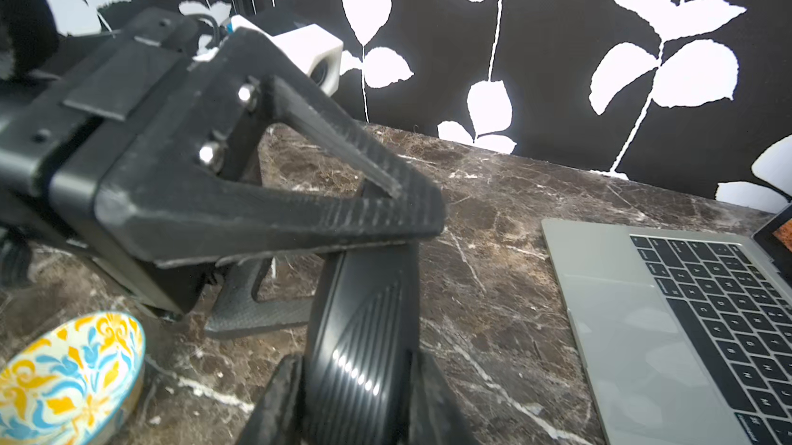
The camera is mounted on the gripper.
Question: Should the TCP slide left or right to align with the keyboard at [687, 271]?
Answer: Going by the photo, right.

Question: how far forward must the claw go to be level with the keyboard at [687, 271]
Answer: About 20.2 cm.

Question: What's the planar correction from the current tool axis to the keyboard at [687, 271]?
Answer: Shift 35.1 cm to the right and 13.9 cm down.

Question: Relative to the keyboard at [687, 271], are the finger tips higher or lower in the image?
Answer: The finger tips are lower in the image.

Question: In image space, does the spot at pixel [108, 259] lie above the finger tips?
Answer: Yes.

